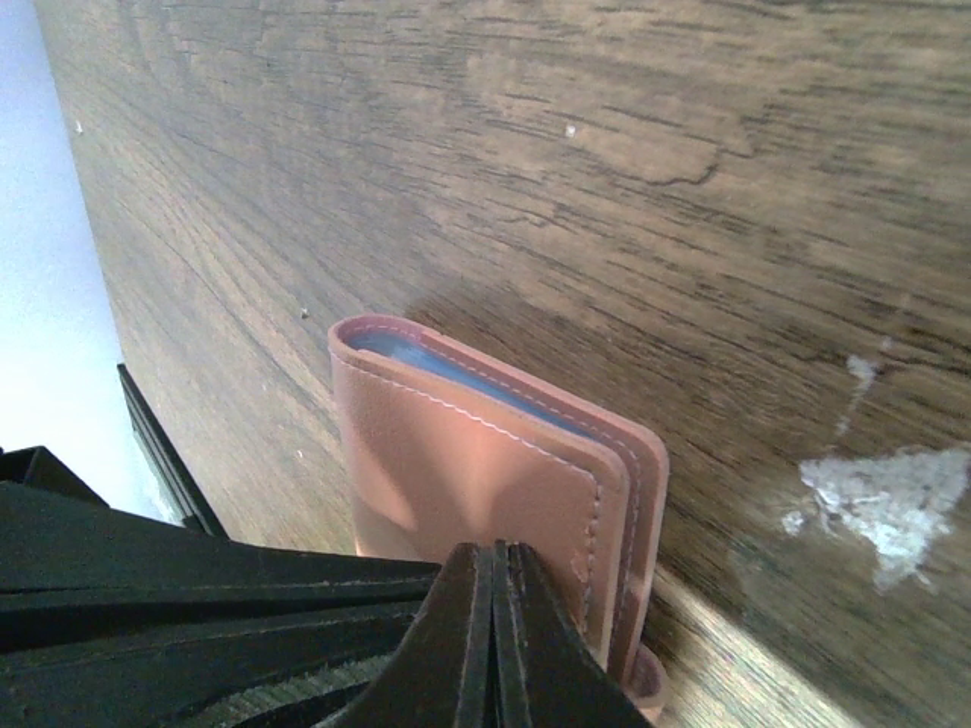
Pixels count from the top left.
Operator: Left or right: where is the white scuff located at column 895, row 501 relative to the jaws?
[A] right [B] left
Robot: A
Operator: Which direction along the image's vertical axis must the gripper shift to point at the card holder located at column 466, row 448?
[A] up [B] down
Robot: A
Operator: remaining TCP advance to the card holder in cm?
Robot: 0.8 cm
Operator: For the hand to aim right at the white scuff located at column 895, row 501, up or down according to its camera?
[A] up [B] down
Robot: A
